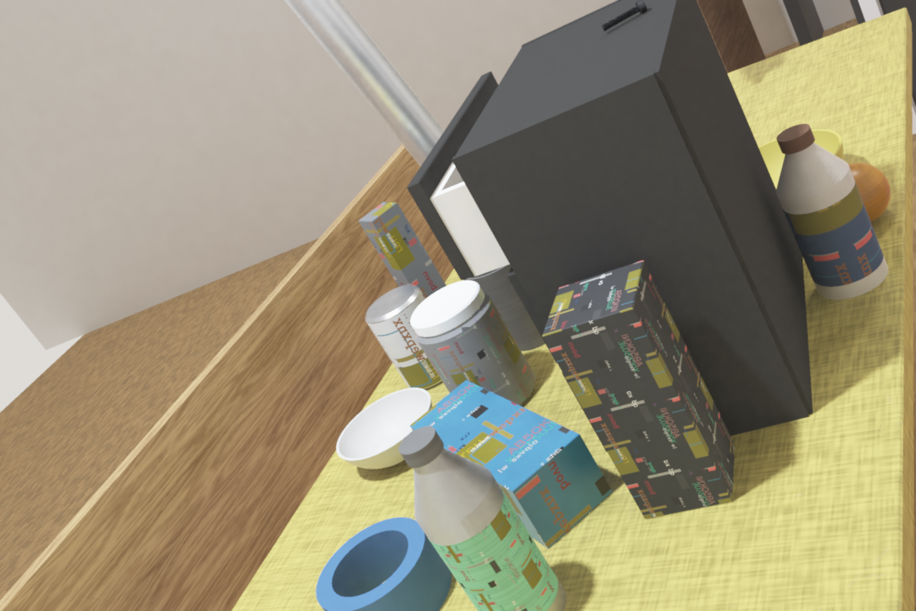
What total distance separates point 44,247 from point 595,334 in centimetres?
541.4

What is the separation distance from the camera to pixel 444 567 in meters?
0.865

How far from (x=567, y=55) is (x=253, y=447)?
27.40 inches

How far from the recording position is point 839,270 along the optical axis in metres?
0.910

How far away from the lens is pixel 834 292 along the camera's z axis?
3.043 feet

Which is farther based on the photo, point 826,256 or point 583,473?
point 826,256

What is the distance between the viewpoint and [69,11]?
4728 millimetres

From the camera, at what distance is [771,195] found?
96.5 cm

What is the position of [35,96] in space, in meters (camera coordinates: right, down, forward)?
(-2.125, -1.049, 5.039)

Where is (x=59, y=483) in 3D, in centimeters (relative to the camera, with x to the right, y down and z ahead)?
(-156.6, 69.9, 394.1)

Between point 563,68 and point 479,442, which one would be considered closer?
point 563,68

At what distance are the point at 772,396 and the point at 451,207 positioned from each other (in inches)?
11.86

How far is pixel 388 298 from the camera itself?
3.916ft

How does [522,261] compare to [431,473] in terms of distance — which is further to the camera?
[522,261]

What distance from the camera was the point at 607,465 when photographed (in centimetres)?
89.3

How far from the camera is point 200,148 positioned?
4954mm

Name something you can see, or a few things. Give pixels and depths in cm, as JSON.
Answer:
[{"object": "can", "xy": [402, 335], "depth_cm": 116.1}]

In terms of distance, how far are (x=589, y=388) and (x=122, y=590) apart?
63.3 cm
